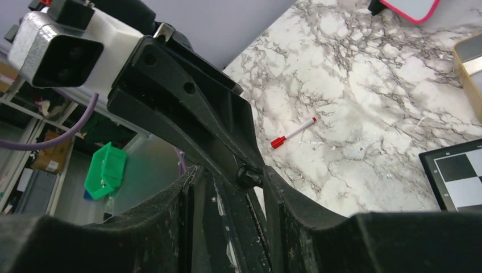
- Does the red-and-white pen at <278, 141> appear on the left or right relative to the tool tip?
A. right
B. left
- A
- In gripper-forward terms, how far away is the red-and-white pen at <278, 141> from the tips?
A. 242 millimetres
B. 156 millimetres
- A
